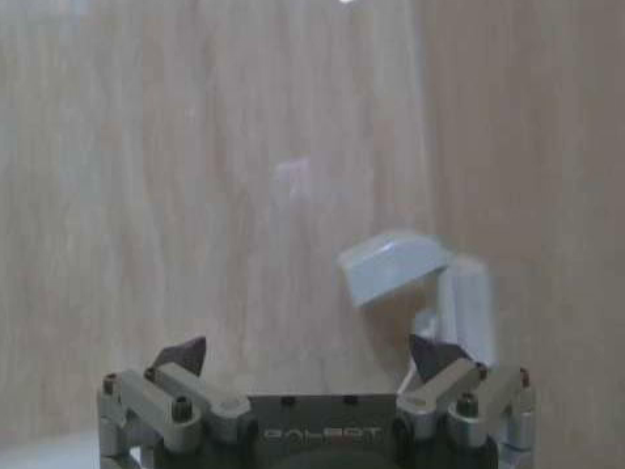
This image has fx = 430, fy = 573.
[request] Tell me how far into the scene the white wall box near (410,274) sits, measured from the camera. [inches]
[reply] Approx. 17.3 inches.
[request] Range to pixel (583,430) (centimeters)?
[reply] Approx. 38.0 centimeters.
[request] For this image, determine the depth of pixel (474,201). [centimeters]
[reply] Approx. 55.6 centimeters.
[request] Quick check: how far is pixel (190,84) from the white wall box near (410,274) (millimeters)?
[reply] Approx. 360 millimeters.
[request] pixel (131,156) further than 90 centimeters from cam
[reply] No.
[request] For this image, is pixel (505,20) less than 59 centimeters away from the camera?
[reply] Yes.
